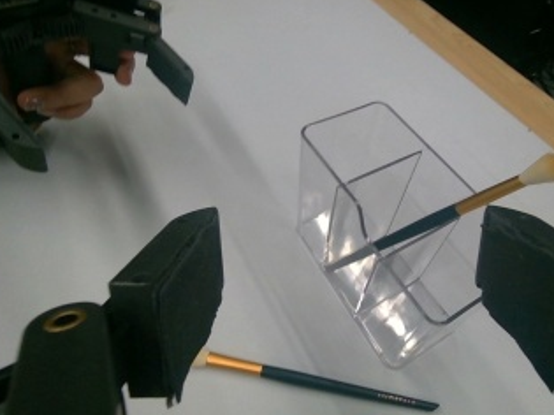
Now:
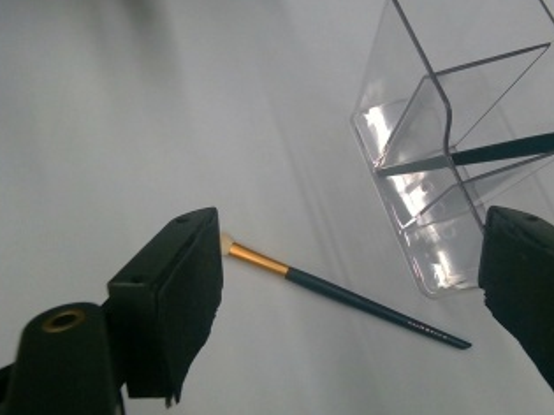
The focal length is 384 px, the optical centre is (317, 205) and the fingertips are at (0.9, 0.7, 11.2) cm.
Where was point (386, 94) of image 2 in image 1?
[322, 204]
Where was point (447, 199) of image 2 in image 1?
[380, 278]
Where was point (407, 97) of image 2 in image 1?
[330, 205]
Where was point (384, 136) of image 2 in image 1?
[324, 238]
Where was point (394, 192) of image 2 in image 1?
[343, 282]
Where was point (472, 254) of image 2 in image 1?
[419, 321]
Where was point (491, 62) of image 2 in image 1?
[383, 169]
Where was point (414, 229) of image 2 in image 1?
[366, 311]
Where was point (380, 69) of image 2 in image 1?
[310, 186]
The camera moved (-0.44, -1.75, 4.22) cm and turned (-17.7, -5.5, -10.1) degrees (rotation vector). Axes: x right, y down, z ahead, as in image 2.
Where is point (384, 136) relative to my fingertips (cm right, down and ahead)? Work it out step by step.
Same point in image 1: (324, 238)
Lens distortion: small
With the camera's turn undone = (324, 238) rotated by (17.7, 5.5, 10.1) degrees = (366, 122)
Parallax in x = 366 − 384 = -18 px
Pixels from centre = 366 − 317 = 49 px
Depth = (focal length × move right − pixels from centre × move ahead) / parallax = (384 × (-0.44) − 49 × 4.22) / (-18) = (-168.96 − 206.78) / (-18) = -375.74 / (-18) = 20.9 cm
Right of the camera = (x − centre x) × depth / focal length = (384 − 317) × 20.9 / 384 = 3.6 cm
Down from the camera = (y − centre y) × depth / focal length = (136 − 205) × 20.9 / 384 = -3.8 cm
From the fingertips = (right, down, depth) − fingertips = (3.6, -3.8, 20.9) − (0.9, 0.7, 11.2) = (2.7, -4.5, 9.7) cm
Is that point where the fingertips would close? no
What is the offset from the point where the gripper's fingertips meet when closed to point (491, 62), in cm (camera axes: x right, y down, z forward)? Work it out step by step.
Same point in image 1: (383, 169)
Lens distortion: small
With the camera's turn undone = (383, 169) rotated by (17.7, 5.5, 10.1) degrees = (446, 57)
Parallax in x = 446 − 491 = -45 px
Pixels from centre = 446 − 317 = 129 px
Depth = (focal length × move right − pixels from centre × move ahead) / parallax = (384 × (-0.44) − 129 × 4.22) / (-45) = (-168.96 − 544.38) / (-45) = -713.34 / (-45) = 15.9 cm
Right of the camera = (x − centre x) × depth / focal length = (491 − 317) × 15.9 / 384 = 7.2 cm
Down from the camera = (y − centre y) × depth / focal length = (62 − 205) × 15.9 / 384 = -5.9 cm
From the fingertips = (right, down, depth) − fingertips = (7.2, -5.9, 15.9) − (0.9, 0.7, 11.2) = (6.3, -6.6, 4.7) cm
Is that point where the fingertips would close? no
